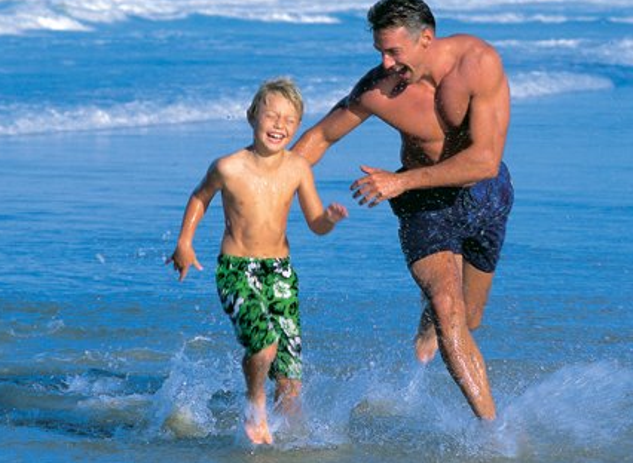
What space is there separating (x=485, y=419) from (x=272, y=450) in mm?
787

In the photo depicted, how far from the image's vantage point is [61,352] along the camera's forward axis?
49.7ft

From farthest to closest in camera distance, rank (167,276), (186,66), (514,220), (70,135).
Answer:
(186,66)
(70,135)
(514,220)
(167,276)

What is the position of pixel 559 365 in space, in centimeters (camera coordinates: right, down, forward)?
(109, 60, 1443)

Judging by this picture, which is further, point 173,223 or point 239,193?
point 173,223

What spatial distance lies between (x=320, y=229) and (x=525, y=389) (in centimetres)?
221

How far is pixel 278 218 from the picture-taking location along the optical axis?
11.9 meters

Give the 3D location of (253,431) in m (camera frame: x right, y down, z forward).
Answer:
(-0.23, 0.73, 11.85)

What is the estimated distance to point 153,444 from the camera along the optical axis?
39.1 ft

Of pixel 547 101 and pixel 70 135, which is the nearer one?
pixel 70 135

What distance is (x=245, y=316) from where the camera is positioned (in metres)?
11.9

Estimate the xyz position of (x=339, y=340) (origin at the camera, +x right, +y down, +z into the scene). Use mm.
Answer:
(112, 529, 15612)

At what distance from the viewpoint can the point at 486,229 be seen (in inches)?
500

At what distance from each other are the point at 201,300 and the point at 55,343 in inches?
91.0

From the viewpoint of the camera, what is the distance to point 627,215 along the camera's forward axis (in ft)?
73.2

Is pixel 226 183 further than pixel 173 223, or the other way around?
pixel 173 223

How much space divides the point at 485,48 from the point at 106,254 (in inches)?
312

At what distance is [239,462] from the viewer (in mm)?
11399

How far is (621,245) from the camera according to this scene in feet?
65.9

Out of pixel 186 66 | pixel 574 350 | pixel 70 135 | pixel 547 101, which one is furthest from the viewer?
pixel 186 66

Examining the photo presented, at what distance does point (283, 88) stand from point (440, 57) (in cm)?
64

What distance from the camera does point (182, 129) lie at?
35495 millimetres

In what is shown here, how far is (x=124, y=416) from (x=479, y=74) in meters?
2.21
